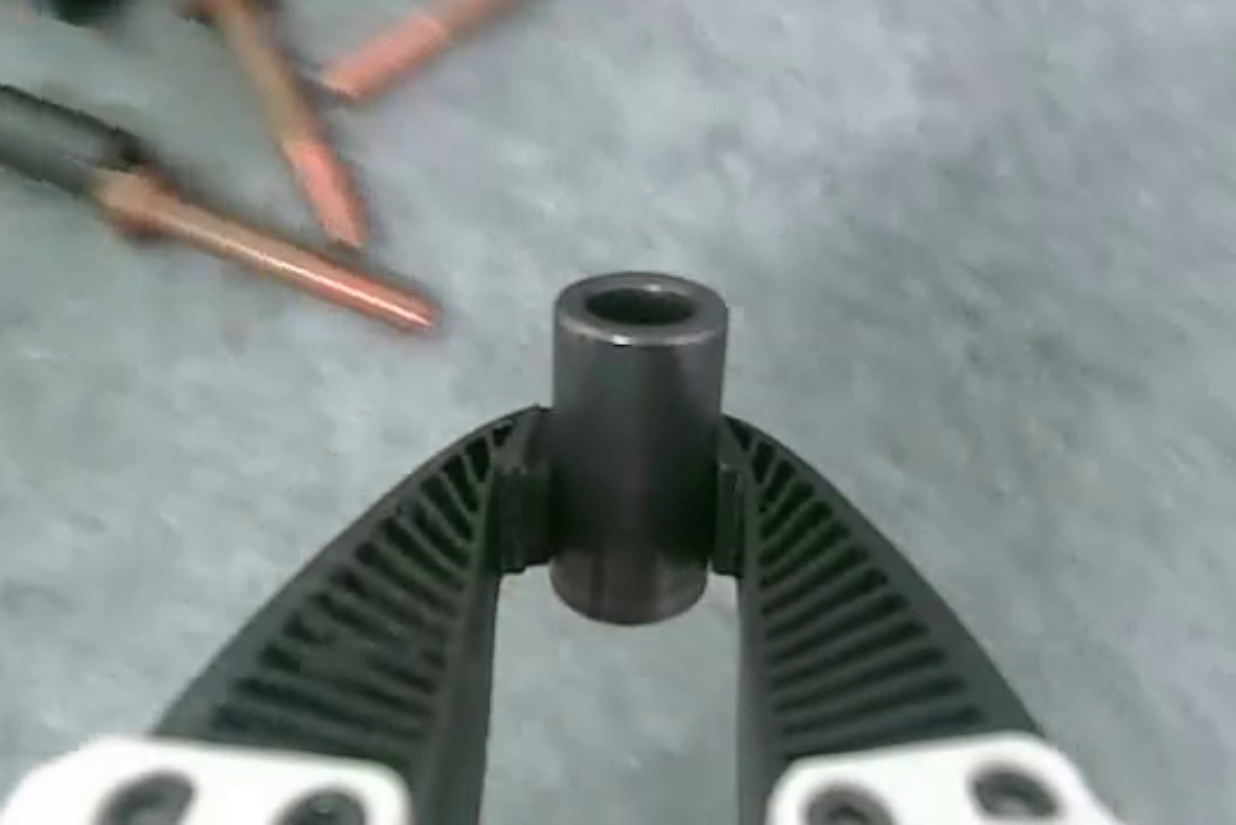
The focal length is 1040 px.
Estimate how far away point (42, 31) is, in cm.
25.2
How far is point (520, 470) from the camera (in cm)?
11.9
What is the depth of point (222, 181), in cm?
24.6
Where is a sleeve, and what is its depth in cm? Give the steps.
Location: (641, 375)
Edge pixels: (639, 273), (639, 622)
Apparent size = 622 - 273 = 349 px
Real size ~ 4.2 cm
Distance = focal length * real size / apparent size = 1040 * 4.2 / 349 = 12.5 cm
